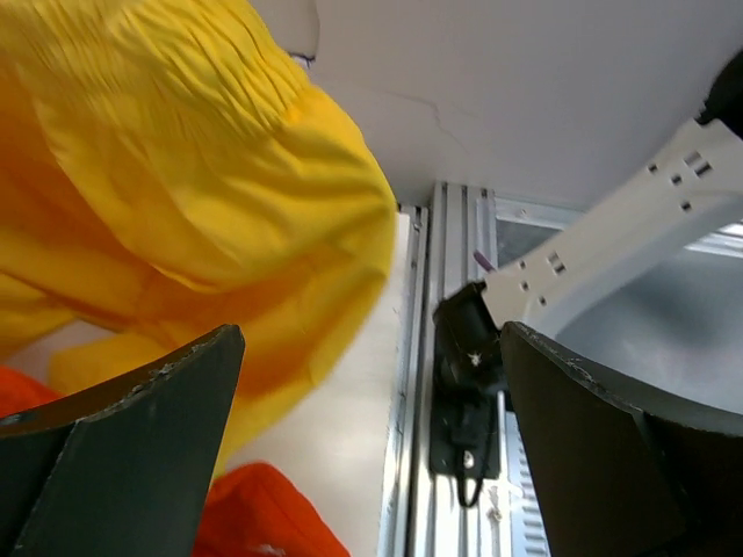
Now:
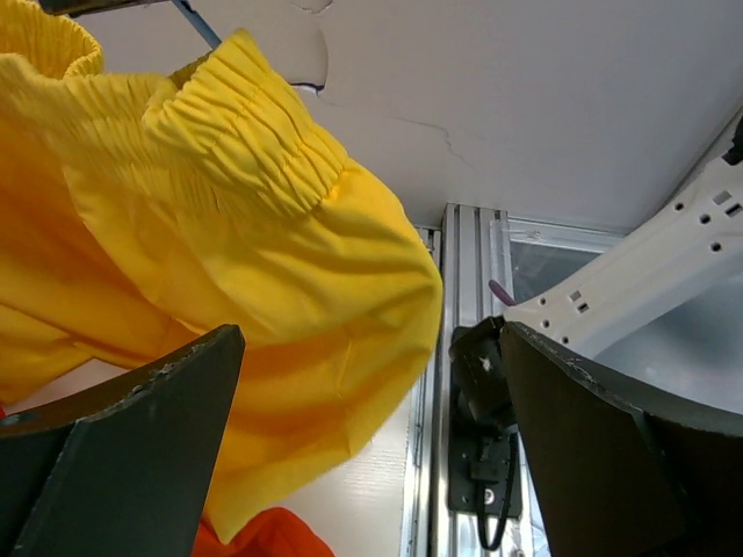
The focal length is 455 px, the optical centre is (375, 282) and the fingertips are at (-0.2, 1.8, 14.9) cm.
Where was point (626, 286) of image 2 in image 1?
[601, 247]
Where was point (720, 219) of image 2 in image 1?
[690, 180]
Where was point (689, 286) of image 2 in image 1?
[661, 247]
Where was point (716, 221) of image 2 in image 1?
[687, 181]
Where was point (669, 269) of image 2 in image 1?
[641, 231]
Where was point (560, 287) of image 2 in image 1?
[538, 249]
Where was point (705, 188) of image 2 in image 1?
[677, 149]
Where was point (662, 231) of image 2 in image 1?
[636, 192]
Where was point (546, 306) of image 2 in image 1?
[525, 270]
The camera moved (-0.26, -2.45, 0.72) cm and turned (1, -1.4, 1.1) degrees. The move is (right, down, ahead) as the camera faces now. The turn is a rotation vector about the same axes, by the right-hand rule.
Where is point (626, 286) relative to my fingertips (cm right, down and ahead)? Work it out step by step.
Match in image 1: (601, 247)
Lens distortion: small
Without the rotation = (601, 247) rotated by (-1, 1.4, -1.1) degrees = (614, 250)
Parallax in y = 250 - 286 = -36 px
Pixels from centre = 250 - 282 = -32 px
Depth = (focal length * move down - pixels from centre * move ahead) / parallax = (455 * (-2.45) - (-32) * 0.72) / (-36) = (-1114.75 - (-23.04)) / (-36) = -1091.71 / (-36) = 30.3 cm
Right of the camera ~ 16.9 cm
Down from the camera ~ 0.3 cm
From the fingertips = (right, down, depth) - fingertips = (16.9, 0.3, 30.3) - (-0.2, 1.8, 14.9) = (17.1, -1.5, 15.4) cm
Between the fingers? no
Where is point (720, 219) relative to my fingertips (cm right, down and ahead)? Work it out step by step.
Match in image 1: (690, 180)
Lens distortion: small
Without the rotation = (690, 180) rotated by (-1, 1.4, -1.1) degrees = (703, 180)
Parallax in y = 180 - 219 = -39 px
Pixels from centre = 180 - 282 = -102 px
Depth = (focal length * move down - pixels from centre * move ahead) / parallax = (455 * (-2.45) - (-102) * 0.72) / (-39) = (-1114.75 - (-73.44)) / (-39) = -1041.31 / (-39) = 26.7 cm
Right of the camera ~ 20.5 cm
Down from the camera ~ -3.7 cm
From the fingertips = (right, down, depth) - fingertips = (20.5, -3.7, 26.7) - (-0.2, 1.8, 14.9) = (20.7, -5.5, 11.8) cm
Between the fingers? no
